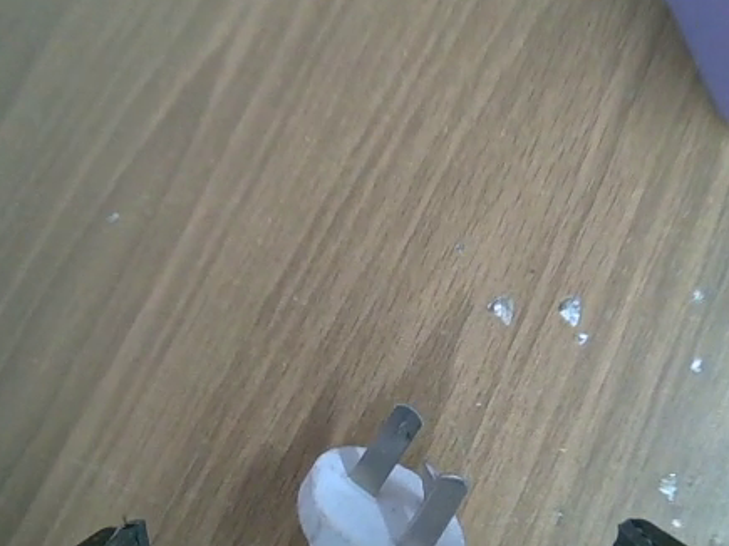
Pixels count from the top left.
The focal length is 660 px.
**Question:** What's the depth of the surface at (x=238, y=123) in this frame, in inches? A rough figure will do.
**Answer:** 6 inches

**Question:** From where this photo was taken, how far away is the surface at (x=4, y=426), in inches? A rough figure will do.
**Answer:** 6 inches

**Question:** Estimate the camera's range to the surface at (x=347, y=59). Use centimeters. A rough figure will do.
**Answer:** 16 centimeters

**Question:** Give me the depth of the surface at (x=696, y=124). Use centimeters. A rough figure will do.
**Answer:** 16 centimeters

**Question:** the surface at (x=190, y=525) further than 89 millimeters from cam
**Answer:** Yes

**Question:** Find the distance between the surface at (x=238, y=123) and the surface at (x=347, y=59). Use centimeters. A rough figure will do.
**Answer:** 3 centimeters

